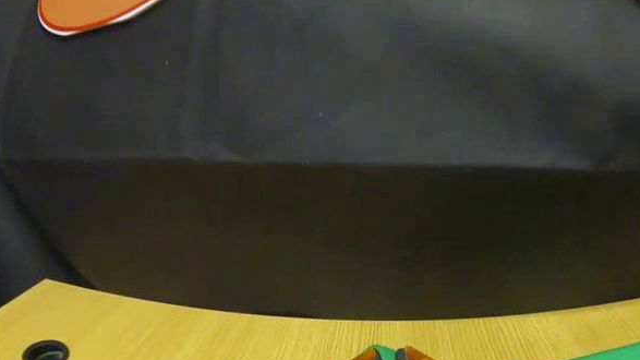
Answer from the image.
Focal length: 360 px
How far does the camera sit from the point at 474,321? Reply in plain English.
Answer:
The camera is separated from the point at 474,321 by 29.5 cm.
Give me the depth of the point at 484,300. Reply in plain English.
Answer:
The z-distance from the camera to the point at 484,300 is 28.2 cm.
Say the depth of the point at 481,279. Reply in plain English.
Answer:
The z-distance from the camera to the point at 481,279 is 27.3 cm.
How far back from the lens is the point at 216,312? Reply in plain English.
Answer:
The depth of the point at 216,312 is 33.3 cm.
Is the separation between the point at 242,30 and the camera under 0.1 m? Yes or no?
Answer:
No.
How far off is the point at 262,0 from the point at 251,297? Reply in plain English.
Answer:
As the crow flies, the point at 251,297 to the point at 262,0 is 29.6 cm.
